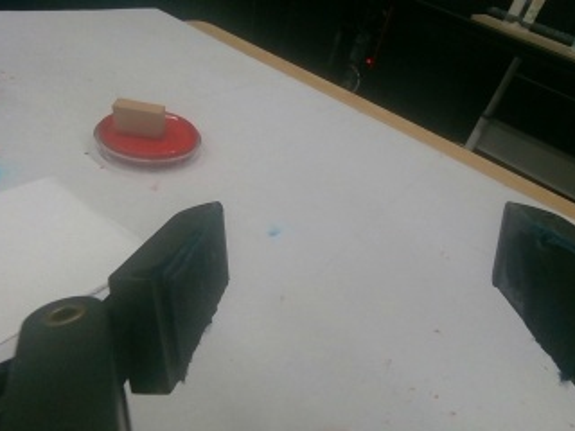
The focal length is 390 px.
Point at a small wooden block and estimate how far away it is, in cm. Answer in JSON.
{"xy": [139, 115], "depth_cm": 29.7}
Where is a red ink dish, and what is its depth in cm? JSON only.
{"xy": [135, 149], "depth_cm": 29.3}
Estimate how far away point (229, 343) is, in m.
0.21
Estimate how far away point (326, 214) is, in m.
0.32
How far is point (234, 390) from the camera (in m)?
0.19
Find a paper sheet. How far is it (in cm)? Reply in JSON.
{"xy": [38, 250], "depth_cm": 21.9}
